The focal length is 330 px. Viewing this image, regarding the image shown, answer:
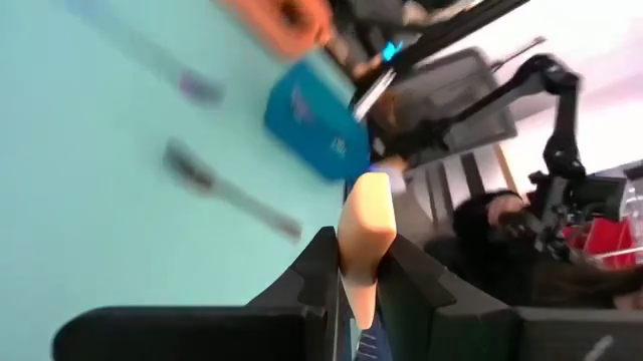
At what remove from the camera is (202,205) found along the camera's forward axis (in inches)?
13.53

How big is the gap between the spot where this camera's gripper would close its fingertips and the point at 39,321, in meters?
0.232

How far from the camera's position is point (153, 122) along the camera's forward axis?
0.329 metres

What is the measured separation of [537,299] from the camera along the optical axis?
67.9cm

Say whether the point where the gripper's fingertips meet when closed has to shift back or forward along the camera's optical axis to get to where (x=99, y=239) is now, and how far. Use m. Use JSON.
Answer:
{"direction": "forward", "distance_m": 0.145}

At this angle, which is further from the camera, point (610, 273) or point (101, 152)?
point (610, 273)

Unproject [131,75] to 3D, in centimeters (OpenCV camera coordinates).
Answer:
(-19.5, -10.9, 32.6)

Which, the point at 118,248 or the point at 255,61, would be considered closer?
the point at 118,248

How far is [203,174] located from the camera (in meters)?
0.358

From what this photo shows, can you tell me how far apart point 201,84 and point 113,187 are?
0.180 meters

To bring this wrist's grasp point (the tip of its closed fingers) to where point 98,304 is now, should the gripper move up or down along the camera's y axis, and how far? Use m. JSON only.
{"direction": "down", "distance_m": 0.071}

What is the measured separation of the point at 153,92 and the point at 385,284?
0.344 meters

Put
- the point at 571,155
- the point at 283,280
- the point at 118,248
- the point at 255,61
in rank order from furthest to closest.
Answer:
the point at 571,155 > the point at 255,61 > the point at 118,248 > the point at 283,280

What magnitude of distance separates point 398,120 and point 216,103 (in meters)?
0.892

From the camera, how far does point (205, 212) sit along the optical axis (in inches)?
13.50

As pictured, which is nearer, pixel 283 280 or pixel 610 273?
pixel 283 280

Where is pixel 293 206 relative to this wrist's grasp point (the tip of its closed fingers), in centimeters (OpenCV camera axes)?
(-5.4, 1.3, 35.8)

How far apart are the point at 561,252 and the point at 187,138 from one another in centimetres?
62.6

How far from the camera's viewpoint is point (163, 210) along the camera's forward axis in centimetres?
30.6

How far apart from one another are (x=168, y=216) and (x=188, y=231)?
0.081 ft

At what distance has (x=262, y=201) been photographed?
1.380 feet

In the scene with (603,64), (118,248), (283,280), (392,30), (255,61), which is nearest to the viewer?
(283,280)

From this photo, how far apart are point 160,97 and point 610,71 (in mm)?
2930

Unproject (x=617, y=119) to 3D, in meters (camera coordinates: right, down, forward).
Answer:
(2.042, -0.446, 2.243)

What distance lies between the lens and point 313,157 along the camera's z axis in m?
0.500

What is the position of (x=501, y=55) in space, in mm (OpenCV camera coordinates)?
(1276, -923, 2319)

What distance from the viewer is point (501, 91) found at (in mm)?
702
